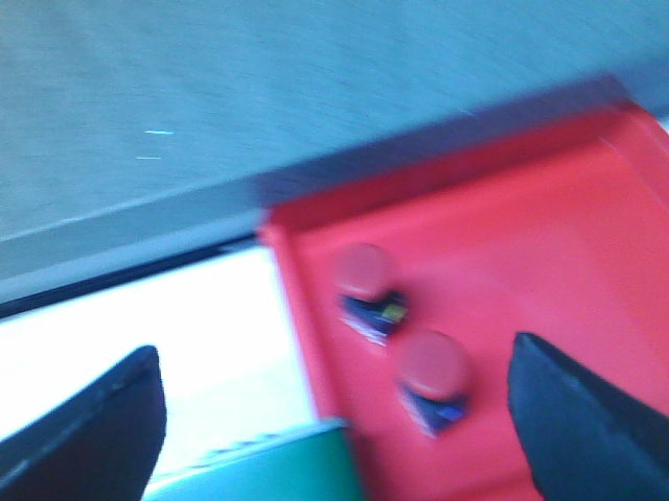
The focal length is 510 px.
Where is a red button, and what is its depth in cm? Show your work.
Location: (433, 364)
Edge pixels: (398, 359), (470, 371)
Apparent span = sqrt((470 - 398)**2 + (371 - 359)**2) = 73 px
Actual span ~ 3.9 cm
Distance from the camera = focal length * actual span / apparent span = 510 * 3.9 / 73 = 27.2 cm
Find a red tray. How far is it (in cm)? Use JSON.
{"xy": [535, 230], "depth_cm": 40.8}
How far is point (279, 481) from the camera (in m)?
0.265
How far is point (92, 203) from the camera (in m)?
0.351
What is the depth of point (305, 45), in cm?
41.8
